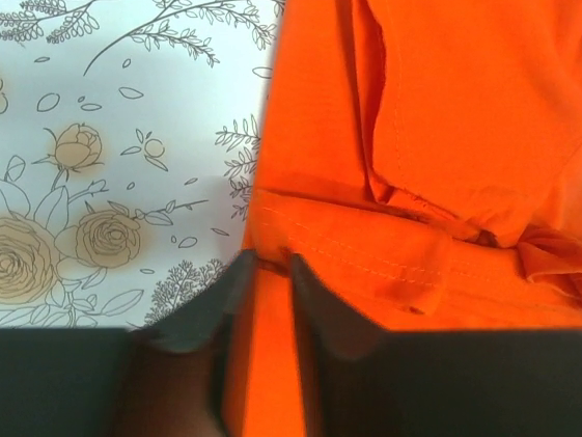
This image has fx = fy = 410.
Operator: How far away does the point at (316, 294) sit from the point where this was shot? I need it in cm.
Robot: 10.1 centimeters.
Operator: Could you work out the distance between the point at (225, 154) and the point at (492, 23)? I need it in cm.
Robot: 13.3 centimeters.
Operator: Work out how far the point at (225, 154) is from the camera's viewpoint. I need it in cm.
Robot: 17.5 centimeters.
Operator: How far away does the point at (227, 199) sit from the point where this was shot? I need it in cm.
Robot: 18.1 centimeters.
Operator: What's the depth to the point at (26, 152)? I need it in cm.
Robot: 15.2 centimeters.
Operator: camera to the point at (492, 23) distance pls
I need it in cm.
Robot: 18.3 centimeters.
Operator: How far back from the lens is the point at (111, 207)? I need it in cm.
Robot: 16.7 centimeters.
Operator: How much is the distance from the point at (26, 152) to the point at (316, 294)? I need it in cm.
Robot: 12.9 centimeters.
